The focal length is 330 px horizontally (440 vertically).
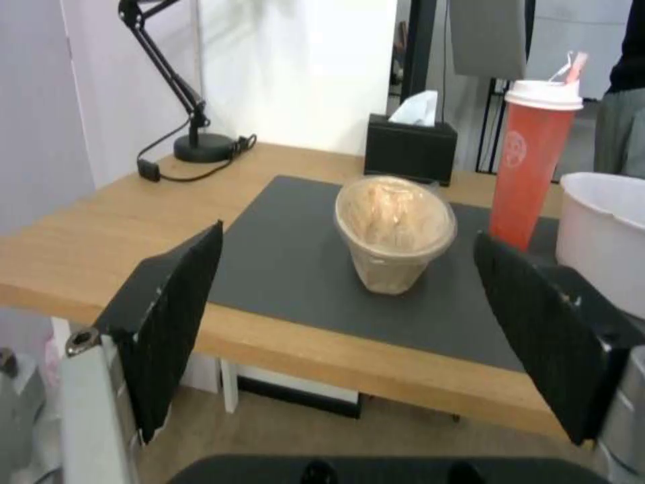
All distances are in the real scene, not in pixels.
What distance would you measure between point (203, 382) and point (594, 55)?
3.14 metres

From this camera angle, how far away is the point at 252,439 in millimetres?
1138

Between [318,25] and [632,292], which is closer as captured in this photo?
[632,292]

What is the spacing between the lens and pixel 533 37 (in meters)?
2.48

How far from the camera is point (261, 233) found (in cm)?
49.9

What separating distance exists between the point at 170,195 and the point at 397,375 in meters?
0.49

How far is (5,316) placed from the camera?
0.82 m

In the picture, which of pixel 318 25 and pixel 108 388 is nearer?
pixel 108 388

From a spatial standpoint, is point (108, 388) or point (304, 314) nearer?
point (108, 388)

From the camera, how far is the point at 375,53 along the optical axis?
840mm

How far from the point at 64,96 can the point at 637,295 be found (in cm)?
130.9

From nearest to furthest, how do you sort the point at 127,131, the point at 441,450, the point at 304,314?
the point at 304,314 < the point at 127,131 < the point at 441,450

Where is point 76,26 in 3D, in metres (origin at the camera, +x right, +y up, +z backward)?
(-0.704, 0.464, -0.921)

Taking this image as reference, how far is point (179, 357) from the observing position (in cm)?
9.8

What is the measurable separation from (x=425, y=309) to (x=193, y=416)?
1091 mm

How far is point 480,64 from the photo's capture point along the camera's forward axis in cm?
184.5

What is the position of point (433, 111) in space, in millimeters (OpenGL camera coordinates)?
(268, 236, -782)

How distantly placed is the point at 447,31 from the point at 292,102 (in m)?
2.30

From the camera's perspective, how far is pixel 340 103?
35.11 inches

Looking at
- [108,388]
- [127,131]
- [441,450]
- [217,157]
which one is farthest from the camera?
[441,450]

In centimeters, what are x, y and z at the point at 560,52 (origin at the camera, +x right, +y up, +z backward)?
(183.4, 109.4, -247.8)

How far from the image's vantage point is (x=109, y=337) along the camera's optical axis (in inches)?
2.95

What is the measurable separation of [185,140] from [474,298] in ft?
2.29
